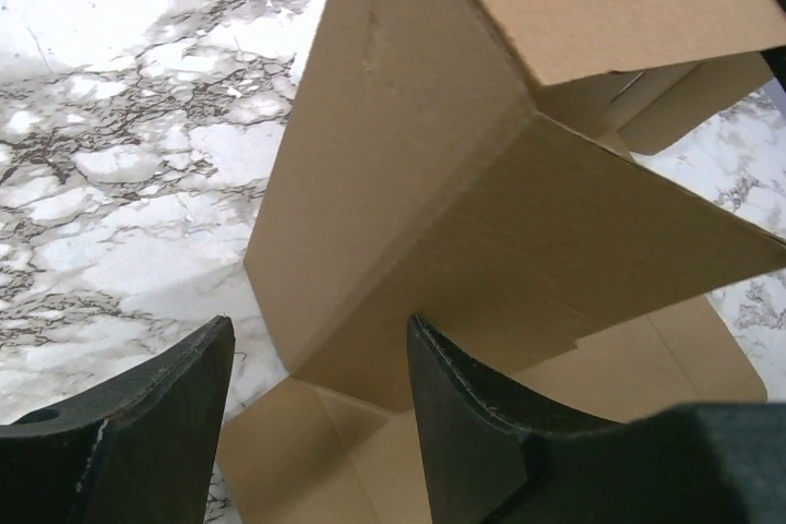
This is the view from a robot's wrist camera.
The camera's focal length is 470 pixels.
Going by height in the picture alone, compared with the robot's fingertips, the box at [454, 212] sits higher.
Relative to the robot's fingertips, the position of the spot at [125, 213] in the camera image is higher.
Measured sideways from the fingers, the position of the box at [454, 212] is 3.2 cm right.
